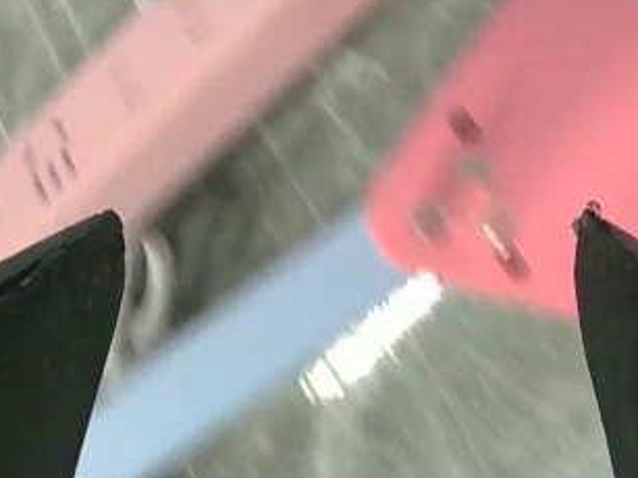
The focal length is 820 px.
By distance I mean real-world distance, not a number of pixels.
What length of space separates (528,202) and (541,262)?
1.5 cm

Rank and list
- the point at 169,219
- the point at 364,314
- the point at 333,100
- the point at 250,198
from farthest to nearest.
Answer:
1. the point at 169,219
2. the point at 250,198
3. the point at 333,100
4. the point at 364,314

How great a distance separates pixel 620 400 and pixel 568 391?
5.71 inches

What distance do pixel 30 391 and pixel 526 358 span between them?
18.1 cm

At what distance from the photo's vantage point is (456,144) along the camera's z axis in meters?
0.186

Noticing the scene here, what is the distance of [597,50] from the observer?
178mm

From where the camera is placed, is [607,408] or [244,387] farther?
[244,387]

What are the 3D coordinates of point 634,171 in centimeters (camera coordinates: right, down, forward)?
(7.3, -1.5, 18.4)

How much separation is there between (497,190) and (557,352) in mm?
90

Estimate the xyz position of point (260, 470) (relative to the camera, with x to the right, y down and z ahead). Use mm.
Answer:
(-22, 89, 331)

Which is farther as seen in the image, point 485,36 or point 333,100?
point 333,100

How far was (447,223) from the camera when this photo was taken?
7.46 inches

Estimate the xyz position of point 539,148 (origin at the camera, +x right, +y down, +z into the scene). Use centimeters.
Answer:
(5.1, -2.1, 18.5)

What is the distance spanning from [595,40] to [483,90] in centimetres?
2.8

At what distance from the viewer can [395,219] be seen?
190 millimetres

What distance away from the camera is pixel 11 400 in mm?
111

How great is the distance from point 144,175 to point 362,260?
0.069 metres

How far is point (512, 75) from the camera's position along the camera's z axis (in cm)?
18.1

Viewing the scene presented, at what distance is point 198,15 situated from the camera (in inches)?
9.02

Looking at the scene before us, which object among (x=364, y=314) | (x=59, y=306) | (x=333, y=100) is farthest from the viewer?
(x=333, y=100)

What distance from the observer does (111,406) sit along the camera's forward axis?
24.4 centimetres

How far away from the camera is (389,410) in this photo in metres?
0.295

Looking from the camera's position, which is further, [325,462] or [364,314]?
[325,462]
